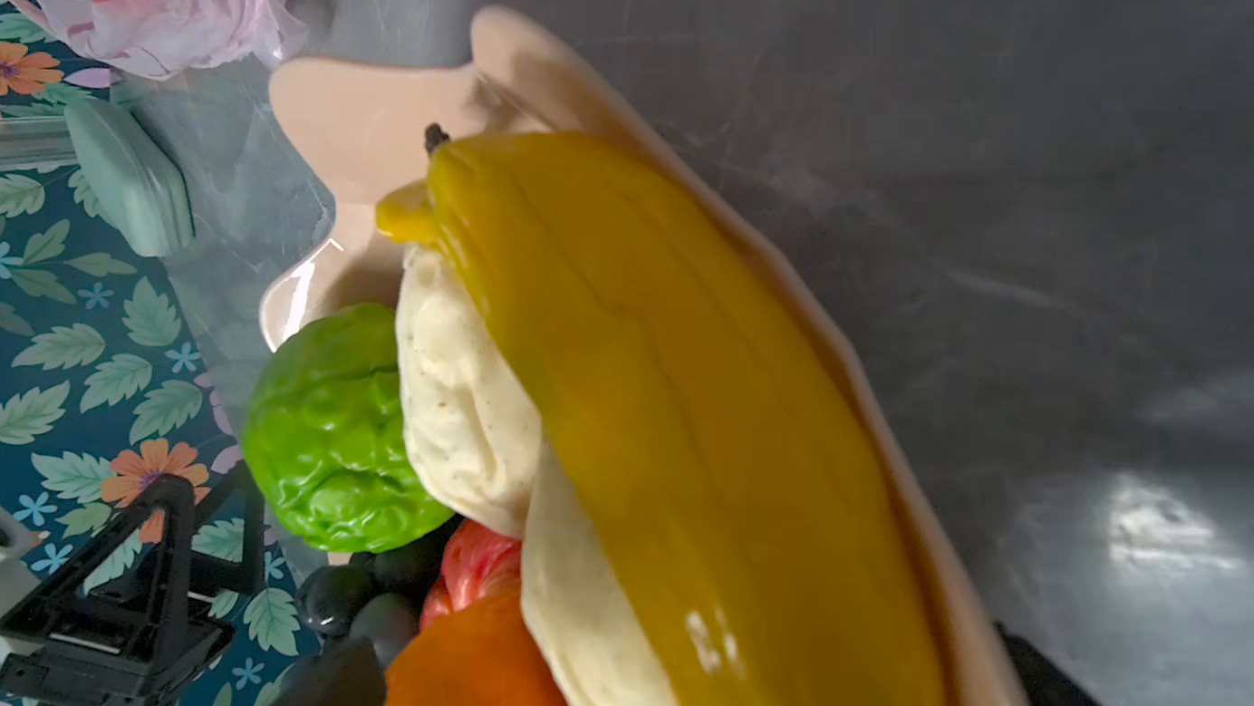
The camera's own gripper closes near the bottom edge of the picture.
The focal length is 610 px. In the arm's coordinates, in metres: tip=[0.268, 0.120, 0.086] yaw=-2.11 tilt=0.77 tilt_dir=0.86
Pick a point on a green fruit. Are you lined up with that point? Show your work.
Green fruit: pixel (325, 454)
Where the gripper would land if lowered vertically: (884, 466)
Offset right in the image ≈ -0.101 m
Offset up in the image ≈ 0.000 m
Image right, in the arm's axes = (cos(yaw), sin(yaw)) = (cos(-2.11), sin(-2.11)) = (-0.513, -0.858)
Image up, in the arm's axes = (-sin(yaw), cos(yaw)) = (0.858, -0.513)
Move = offset right × image right + offset up × image up = -0.101 × (-0.513, -0.858) + 0.000 × (0.858, -0.513) = (0.052, 0.087) m
Target = tip + move = (0.268, 0.120) + (0.052, 0.087) = (0.320, 0.207) m
Length of the move = √(0.052² + 0.087²) = 0.101 m
Lined up (within 0.02 m)? 0.101 ≥ 0.02, so no
